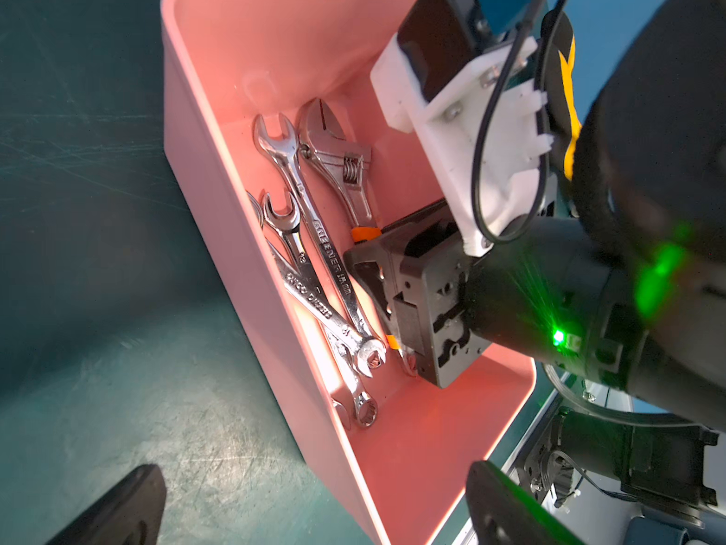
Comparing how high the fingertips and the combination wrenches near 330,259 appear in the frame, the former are lower.
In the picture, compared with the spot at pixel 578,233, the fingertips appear lower.
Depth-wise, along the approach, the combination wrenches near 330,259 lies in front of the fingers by 5.3 inches.
